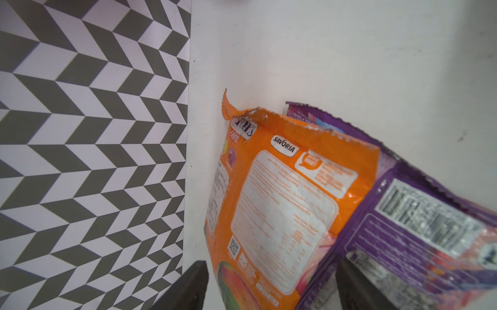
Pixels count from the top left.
In the photo, does the orange bag at (294, 179) appear to the left of the hand? Answer: No.
From the gripper's perspective, how far above or below its aim is the orange bag at (294, 179)? No need to be exact. Answer: Up: 4 centimetres.
